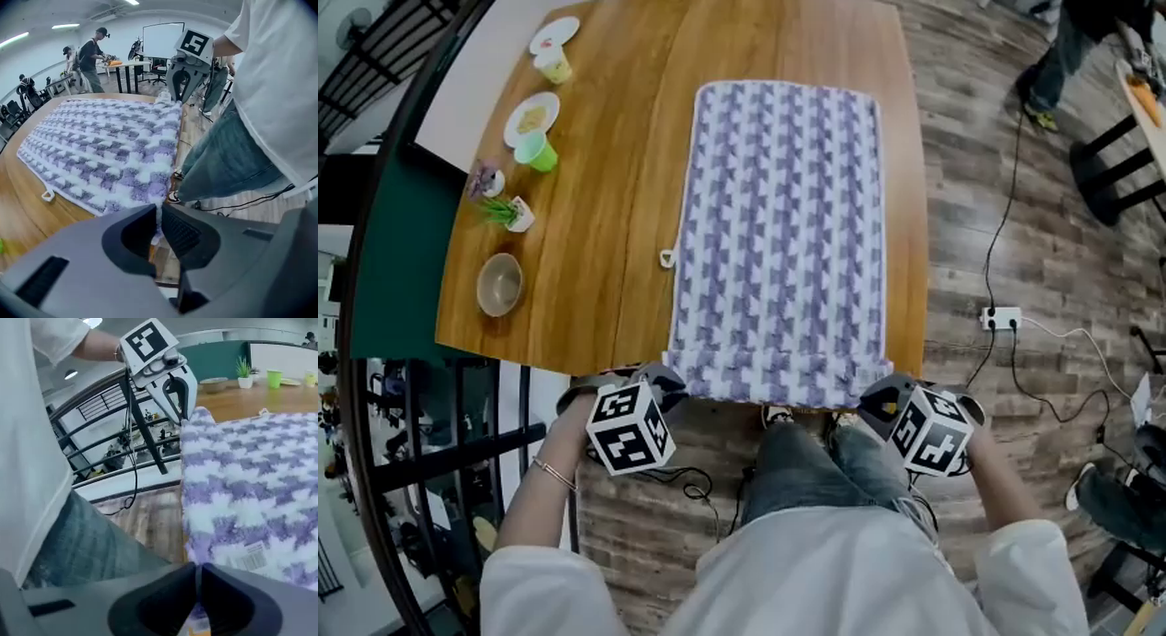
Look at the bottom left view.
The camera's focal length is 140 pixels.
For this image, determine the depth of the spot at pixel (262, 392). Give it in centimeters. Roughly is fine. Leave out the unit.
41

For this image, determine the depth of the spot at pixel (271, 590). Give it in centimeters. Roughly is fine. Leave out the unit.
4

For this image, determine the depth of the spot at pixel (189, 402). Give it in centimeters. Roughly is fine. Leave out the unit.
25

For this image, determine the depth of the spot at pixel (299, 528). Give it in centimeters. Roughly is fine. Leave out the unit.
10

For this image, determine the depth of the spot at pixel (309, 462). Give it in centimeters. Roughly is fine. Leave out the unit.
14

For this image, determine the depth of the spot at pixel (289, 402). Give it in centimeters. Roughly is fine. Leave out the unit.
30

